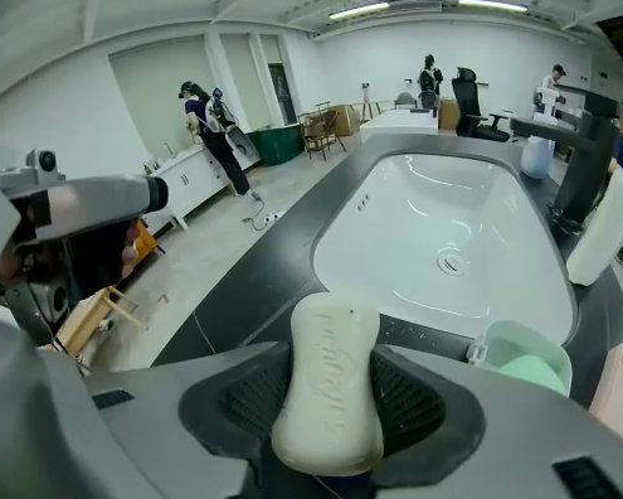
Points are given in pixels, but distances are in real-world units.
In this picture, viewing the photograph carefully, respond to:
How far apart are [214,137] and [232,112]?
1.30 metres

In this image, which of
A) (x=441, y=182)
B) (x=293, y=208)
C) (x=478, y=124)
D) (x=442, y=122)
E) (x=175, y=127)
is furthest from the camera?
(x=442, y=122)

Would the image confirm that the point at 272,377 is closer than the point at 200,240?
Yes

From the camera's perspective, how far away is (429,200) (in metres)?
0.39

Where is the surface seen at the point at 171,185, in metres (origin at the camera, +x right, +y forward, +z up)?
(-1.752, 2.086, 0.789)

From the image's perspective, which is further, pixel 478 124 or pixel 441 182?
pixel 478 124

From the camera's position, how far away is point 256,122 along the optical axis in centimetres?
346.2

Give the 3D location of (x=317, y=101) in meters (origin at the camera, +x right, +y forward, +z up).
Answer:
(0.088, 4.225, 3.794)

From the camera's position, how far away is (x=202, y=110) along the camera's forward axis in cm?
198.1

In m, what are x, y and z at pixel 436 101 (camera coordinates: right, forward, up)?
(1.807, 2.099, 2.251)

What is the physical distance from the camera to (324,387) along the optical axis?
0.08 metres

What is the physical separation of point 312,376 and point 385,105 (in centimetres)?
517.8

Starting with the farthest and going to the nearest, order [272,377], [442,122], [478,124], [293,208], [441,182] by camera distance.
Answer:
[442,122]
[478,124]
[441,182]
[293,208]
[272,377]

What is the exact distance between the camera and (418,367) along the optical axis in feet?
0.20

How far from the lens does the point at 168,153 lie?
92.42 inches

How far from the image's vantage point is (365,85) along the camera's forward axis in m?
3.71

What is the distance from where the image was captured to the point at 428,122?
4.817 feet

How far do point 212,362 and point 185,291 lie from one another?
1.72 m

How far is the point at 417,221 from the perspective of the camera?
1.214ft

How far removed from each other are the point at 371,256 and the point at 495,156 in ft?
1.35

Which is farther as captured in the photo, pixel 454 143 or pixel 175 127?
pixel 175 127

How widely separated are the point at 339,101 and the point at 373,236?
5522mm

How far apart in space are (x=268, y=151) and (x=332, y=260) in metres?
3.56
